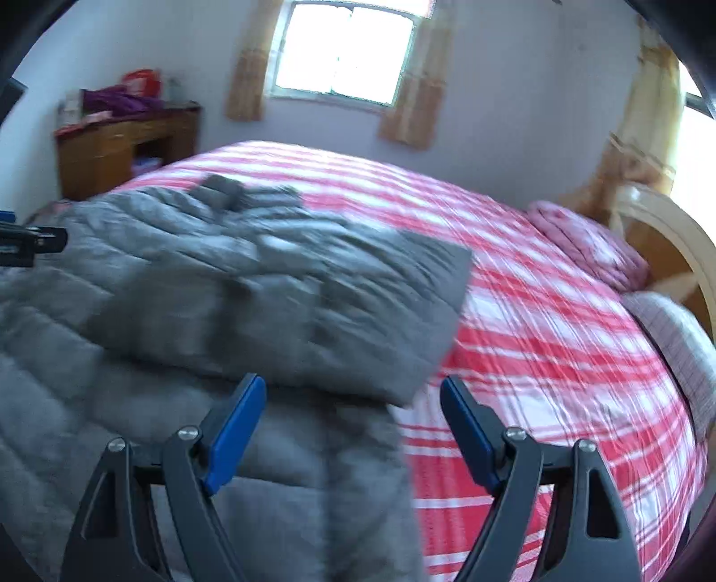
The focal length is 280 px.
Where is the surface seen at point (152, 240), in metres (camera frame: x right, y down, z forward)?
(-0.228, -0.076, 0.251)

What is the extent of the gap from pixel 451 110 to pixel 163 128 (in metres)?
2.157

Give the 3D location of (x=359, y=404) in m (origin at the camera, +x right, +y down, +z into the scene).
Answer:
(0.006, 0.060, 0.160)

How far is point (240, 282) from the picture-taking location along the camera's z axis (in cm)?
16.6

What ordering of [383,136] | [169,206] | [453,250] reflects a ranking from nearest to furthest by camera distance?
[453,250] < [169,206] < [383,136]

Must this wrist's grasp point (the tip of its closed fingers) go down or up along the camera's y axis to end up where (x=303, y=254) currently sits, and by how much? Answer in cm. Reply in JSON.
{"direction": "up", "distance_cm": 7.2}

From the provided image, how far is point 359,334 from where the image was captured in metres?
0.156

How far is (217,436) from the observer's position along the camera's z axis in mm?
69

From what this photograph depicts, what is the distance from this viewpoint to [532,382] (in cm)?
23.9

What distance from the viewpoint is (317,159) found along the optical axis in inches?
37.37

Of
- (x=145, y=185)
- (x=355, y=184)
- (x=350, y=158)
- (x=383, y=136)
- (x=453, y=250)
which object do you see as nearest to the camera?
(x=453, y=250)

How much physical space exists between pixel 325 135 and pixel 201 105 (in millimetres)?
1174

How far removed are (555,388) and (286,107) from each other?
7.662 ft

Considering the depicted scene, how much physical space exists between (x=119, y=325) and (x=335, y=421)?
0.545 feet

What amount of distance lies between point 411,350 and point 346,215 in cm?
36.9

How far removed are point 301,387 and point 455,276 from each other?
139mm

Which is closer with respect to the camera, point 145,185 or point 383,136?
point 145,185

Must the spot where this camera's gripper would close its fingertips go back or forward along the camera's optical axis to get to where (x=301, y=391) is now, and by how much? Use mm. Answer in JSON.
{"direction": "forward", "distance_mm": 32}

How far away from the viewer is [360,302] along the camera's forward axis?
16.6cm

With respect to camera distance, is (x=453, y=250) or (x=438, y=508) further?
(x=453, y=250)

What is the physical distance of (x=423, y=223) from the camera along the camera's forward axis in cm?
55.5

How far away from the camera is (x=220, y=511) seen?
9.4 centimetres

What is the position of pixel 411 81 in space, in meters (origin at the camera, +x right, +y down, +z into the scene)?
(0.453, -1.638, 1.461)

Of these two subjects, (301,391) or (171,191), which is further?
(171,191)

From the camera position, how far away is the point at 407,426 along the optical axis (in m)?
0.179

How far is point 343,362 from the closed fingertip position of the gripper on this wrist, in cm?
2.1

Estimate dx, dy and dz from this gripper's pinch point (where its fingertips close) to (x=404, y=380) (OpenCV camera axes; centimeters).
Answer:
(3.0, 0.6, 2.3)
